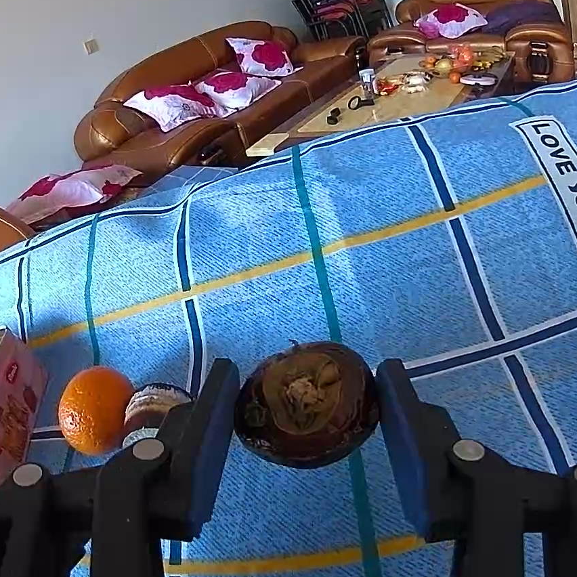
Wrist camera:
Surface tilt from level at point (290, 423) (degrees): 26°
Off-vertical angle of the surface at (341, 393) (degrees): 67°
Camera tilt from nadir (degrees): 50°
